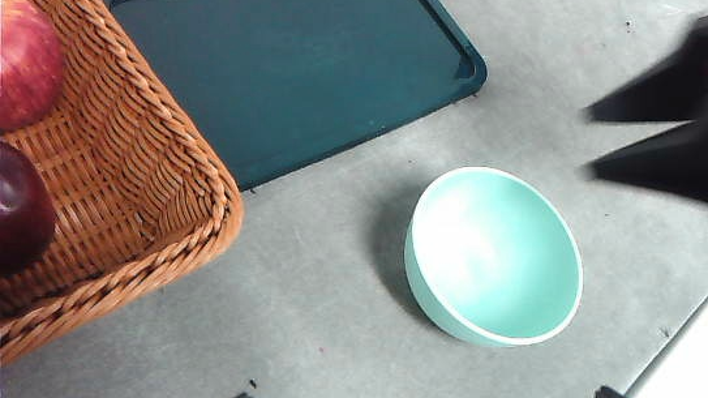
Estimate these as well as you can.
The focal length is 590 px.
In this image, is the bowl at [496, 257] narrower than 6 cm?
(A) Yes
(B) No
B
Let me know the depth of the basket at [132, 212].
(A) 60.3 cm
(B) 32.6 cm
B
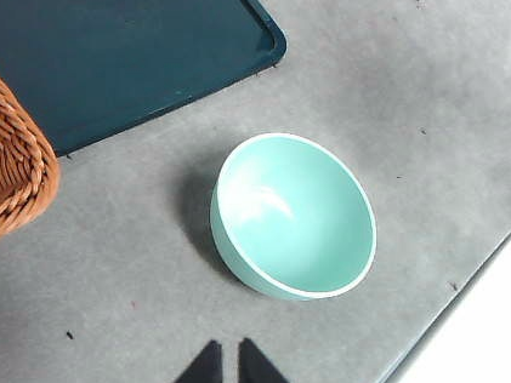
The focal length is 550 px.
In this image, is the teal bowl at [295, 215] narrower than 21 cm?
(A) Yes
(B) No
A
Let me know the depth of the teal bowl at [295, 215].
(A) 10.3 cm
(B) 21.0 cm
(C) 42.8 cm
(D) 5.0 cm
C
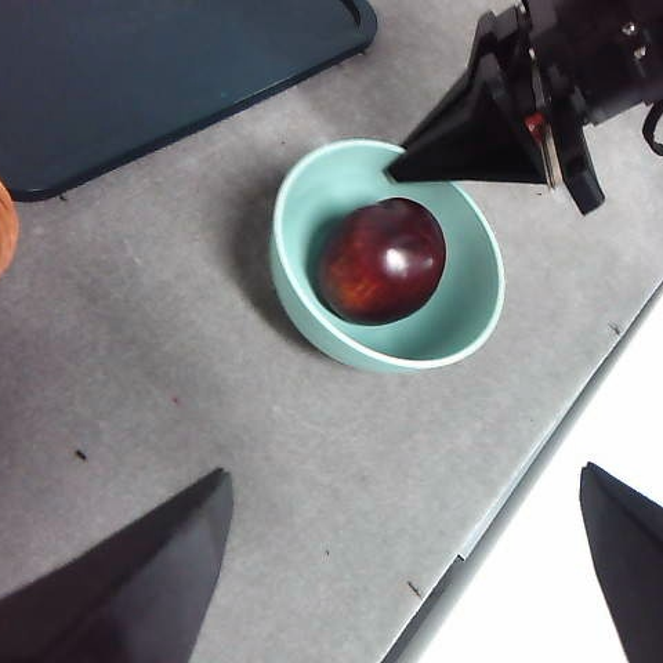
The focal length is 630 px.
In this image, is the plum at [381, 261] narrower than 10 cm?
(A) Yes
(B) No
A
Let me know the depth of the plum at [381, 261].
(A) 6.4 cm
(B) 29.6 cm
(C) 13.8 cm
B
